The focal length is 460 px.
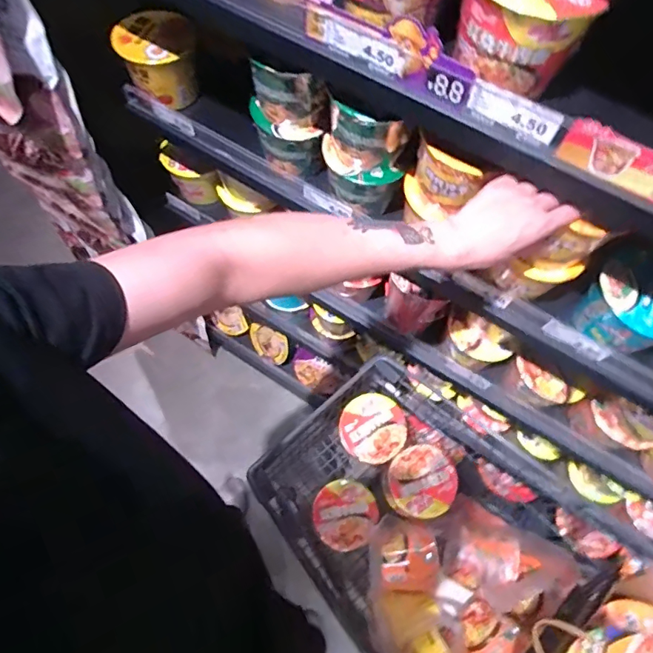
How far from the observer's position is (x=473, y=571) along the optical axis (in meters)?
0.82

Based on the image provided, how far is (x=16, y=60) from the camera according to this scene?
639mm

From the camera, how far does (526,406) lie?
0.89 m

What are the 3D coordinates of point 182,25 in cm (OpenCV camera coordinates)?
(-23.4, -48.8, 74.9)

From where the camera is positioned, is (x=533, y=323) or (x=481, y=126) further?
(x=533, y=323)

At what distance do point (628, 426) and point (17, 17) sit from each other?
3.411 ft

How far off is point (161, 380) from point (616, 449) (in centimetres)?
131.8

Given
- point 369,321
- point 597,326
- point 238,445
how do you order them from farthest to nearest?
point 238,445
point 369,321
point 597,326

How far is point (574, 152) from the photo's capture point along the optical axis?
1.462 ft

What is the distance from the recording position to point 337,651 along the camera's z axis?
1284mm

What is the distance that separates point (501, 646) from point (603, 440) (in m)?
0.40

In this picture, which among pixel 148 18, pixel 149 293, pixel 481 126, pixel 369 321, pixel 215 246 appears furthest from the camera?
pixel 369 321

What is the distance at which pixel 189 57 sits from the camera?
2.359 feet

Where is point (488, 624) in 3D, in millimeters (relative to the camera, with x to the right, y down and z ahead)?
(280, 516, 800)

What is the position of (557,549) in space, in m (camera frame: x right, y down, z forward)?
(0.429, 0.415, 0.859)

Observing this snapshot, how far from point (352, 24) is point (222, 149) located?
34.2 cm

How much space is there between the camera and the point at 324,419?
101.7 cm

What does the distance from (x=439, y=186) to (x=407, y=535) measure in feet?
2.18

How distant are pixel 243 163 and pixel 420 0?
38.2 centimetres

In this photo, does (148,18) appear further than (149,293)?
Yes

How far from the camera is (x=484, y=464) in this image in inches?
53.64

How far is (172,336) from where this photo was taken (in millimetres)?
1546

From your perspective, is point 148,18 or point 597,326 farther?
point 148,18
